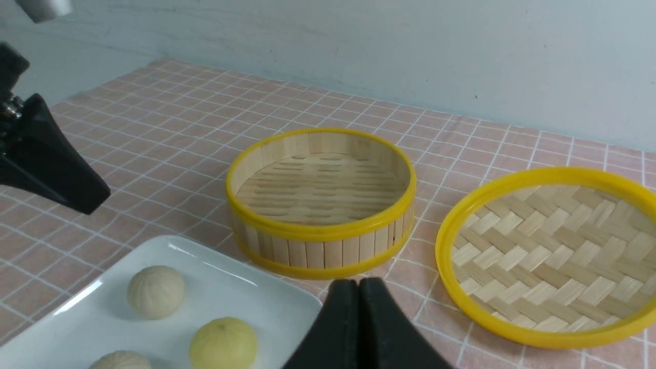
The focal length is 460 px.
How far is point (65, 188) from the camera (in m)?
0.31
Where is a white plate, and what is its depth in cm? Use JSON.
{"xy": [94, 327], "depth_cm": 44.4}
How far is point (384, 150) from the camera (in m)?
0.61
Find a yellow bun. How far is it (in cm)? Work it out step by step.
Pixel: (224, 341)
Opposite edges: (190, 343), (257, 343)
Apparent size = 257 - 190 = 67 px
Physical size ≈ 5.4 cm
Depth = focal length · physical size / apparent size = 460 · 5.4 / 67 = 37.1 cm
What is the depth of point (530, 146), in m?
0.72
